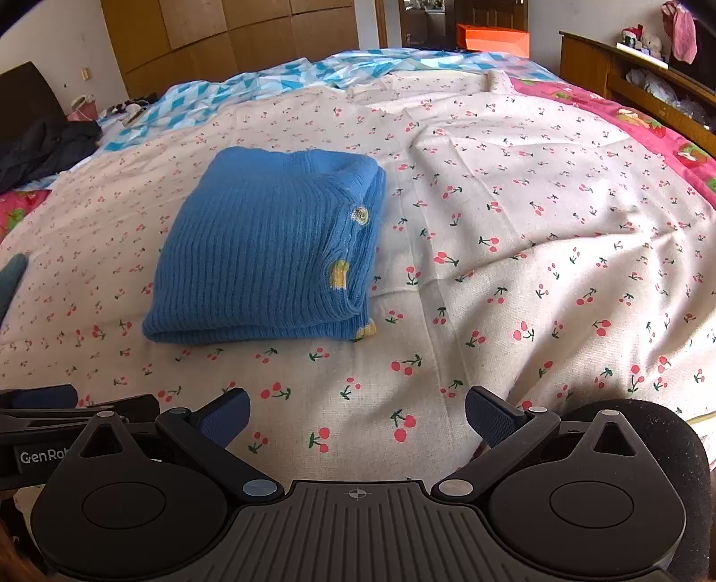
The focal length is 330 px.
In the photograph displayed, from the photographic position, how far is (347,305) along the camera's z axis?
0.576 ft

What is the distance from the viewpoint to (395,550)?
4.2cm

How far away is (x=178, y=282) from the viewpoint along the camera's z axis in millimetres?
203

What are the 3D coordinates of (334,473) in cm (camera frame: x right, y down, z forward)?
(-1.2, 8.1, 15.0)

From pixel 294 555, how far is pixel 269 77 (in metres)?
0.923

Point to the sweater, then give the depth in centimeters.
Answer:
[264,250], 20.3 centimeters

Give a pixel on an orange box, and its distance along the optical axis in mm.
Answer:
[492,38], 811 mm

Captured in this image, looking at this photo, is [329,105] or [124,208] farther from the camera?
[329,105]

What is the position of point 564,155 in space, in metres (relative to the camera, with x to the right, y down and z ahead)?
(0.244, -0.181, 0.310)

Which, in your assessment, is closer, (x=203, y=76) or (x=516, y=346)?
(x=516, y=346)

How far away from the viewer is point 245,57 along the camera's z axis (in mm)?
1647

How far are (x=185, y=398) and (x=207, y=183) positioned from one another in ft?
0.641

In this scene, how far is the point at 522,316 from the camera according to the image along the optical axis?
182mm

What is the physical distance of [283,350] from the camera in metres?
0.202

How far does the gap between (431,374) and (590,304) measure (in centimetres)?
12.8

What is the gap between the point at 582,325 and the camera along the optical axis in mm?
186

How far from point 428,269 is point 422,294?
0.81 inches

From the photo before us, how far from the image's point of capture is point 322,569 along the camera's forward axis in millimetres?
38

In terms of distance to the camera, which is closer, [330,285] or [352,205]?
[330,285]
